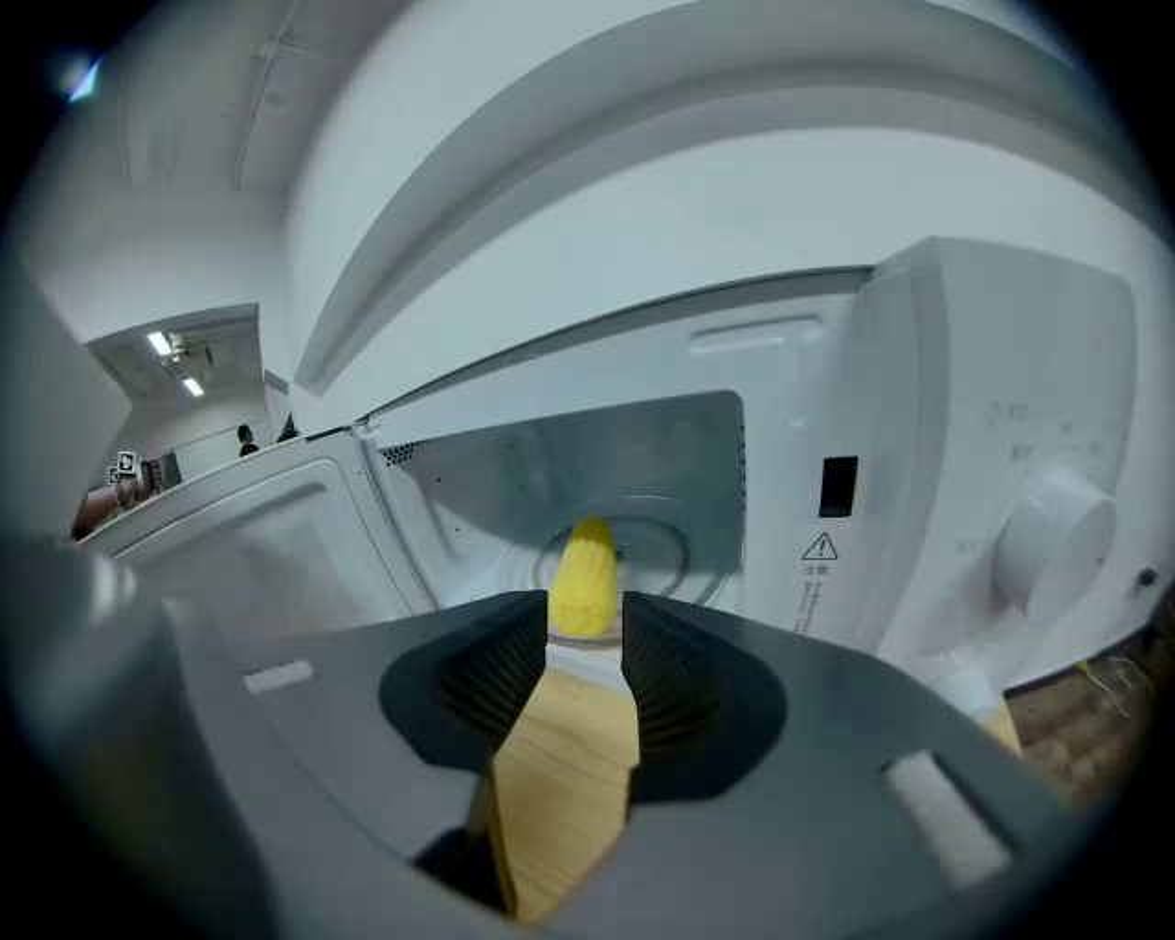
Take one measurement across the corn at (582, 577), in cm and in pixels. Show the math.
Real size ~ 4.9 cm
Edges: (555, 577), (617, 577)
Size in pixels = 617 - 555 = 62 px
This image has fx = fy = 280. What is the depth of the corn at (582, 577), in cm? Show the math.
Distance = focal length * real size / size in pixels = 280 * 4.9 / 62 = 22.1 cm
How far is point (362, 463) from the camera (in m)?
0.210
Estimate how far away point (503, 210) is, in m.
0.470
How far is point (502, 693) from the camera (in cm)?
7.1
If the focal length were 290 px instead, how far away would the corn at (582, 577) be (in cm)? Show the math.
Distance = focal length * real size / size in pixels = 290 * 4.9 / 62 = 22.9 cm
